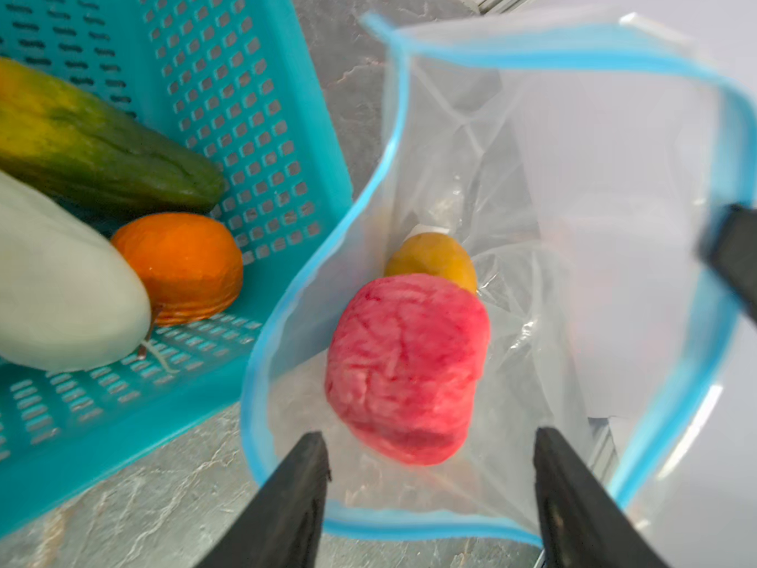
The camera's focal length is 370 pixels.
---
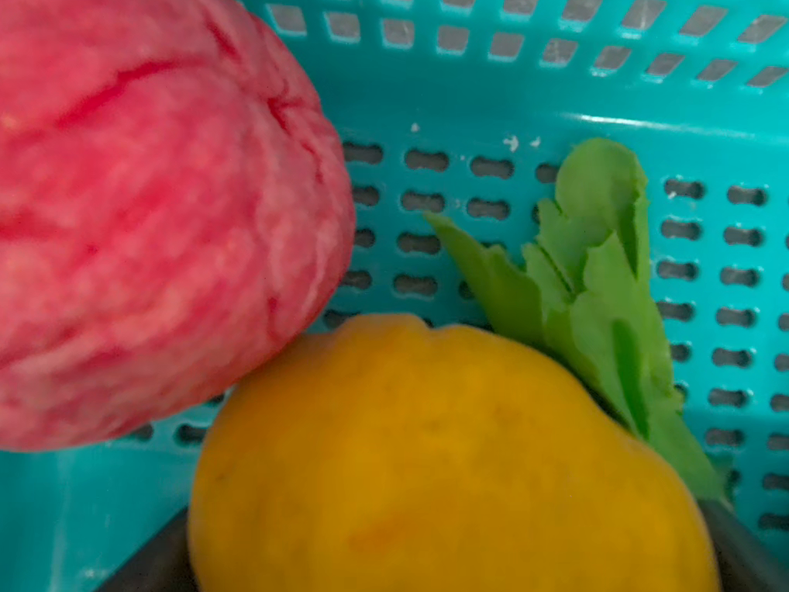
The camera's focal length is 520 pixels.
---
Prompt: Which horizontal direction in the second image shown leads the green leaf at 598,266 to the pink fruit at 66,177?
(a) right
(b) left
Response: (b)

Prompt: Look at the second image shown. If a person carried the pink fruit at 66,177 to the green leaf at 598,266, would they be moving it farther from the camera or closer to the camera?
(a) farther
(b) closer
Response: (a)

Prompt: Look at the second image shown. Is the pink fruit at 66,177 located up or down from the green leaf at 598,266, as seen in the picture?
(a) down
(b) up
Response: (b)

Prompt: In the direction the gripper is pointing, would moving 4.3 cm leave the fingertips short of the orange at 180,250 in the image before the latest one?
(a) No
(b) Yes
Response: (b)

